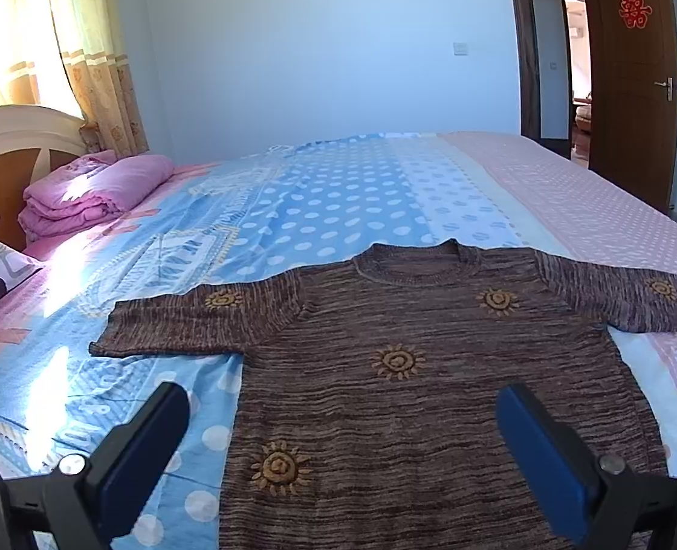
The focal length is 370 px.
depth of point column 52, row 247 The camera sees point column 52, row 247 at a depth of 879 mm.
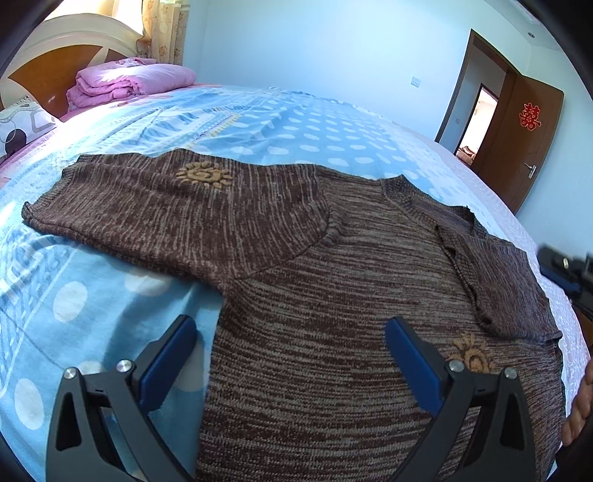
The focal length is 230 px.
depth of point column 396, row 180 The camera sees point column 396, row 180 at a depth of 257 mm.
